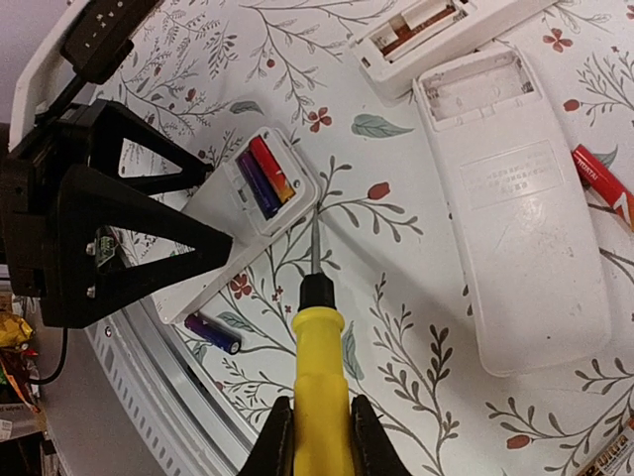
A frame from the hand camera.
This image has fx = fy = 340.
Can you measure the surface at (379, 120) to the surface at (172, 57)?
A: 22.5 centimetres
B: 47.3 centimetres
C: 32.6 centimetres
A

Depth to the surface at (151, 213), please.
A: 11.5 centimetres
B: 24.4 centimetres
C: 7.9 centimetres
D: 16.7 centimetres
A

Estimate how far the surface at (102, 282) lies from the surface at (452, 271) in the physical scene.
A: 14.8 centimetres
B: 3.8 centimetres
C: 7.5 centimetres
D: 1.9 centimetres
A

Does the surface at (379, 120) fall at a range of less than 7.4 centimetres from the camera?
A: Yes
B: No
B

